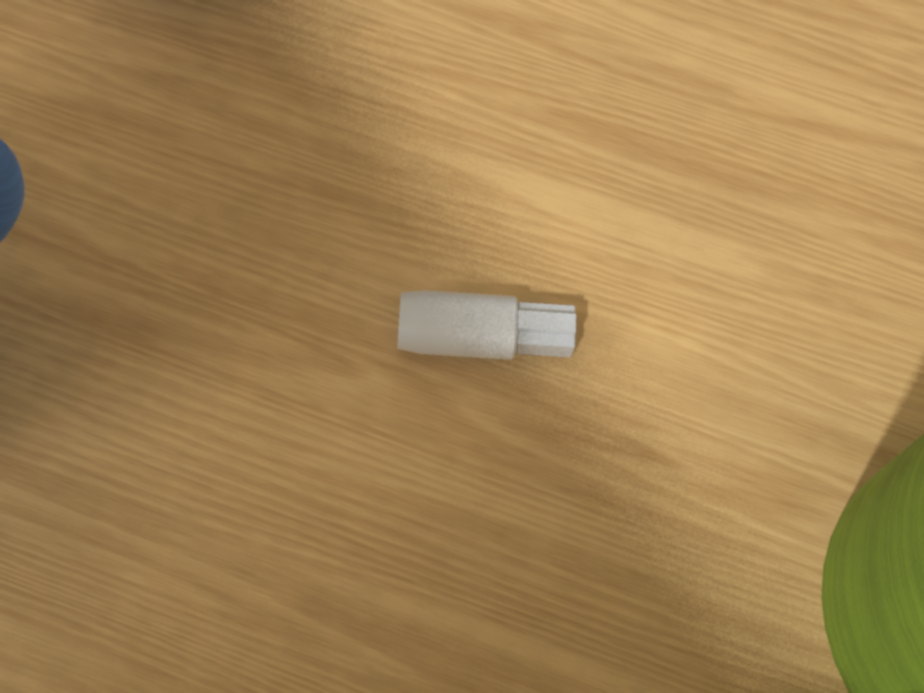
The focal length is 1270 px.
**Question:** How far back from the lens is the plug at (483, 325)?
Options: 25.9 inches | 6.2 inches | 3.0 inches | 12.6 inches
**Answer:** 12.6 inches

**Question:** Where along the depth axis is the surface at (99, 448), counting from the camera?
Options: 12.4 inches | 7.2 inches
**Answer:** 12.4 inches

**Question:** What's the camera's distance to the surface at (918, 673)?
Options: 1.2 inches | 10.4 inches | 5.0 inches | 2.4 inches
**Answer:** 10.4 inches

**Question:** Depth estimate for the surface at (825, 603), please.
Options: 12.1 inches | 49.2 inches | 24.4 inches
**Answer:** 12.1 inches

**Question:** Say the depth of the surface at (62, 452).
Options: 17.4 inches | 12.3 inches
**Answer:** 12.3 inches

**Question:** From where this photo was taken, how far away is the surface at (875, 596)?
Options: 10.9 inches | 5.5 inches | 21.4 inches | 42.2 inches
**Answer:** 10.9 inches

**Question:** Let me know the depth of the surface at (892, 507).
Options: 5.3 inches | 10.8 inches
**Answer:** 10.8 inches

